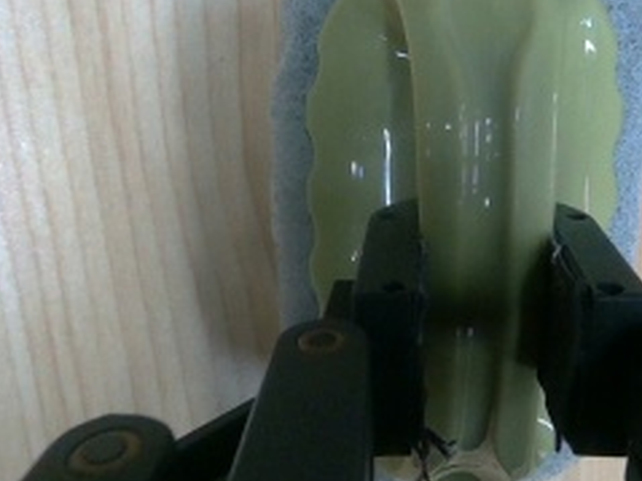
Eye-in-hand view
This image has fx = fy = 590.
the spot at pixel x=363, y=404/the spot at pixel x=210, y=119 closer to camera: the spot at pixel x=363, y=404
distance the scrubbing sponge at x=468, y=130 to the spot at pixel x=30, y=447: 0.133 m
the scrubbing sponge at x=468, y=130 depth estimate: 0.082 m
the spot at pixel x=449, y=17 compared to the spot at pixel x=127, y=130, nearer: the spot at pixel x=449, y=17
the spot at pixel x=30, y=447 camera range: 0.154 m
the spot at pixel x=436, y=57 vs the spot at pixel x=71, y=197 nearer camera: the spot at pixel x=436, y=57
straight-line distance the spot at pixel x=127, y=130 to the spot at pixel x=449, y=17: 0.089 m
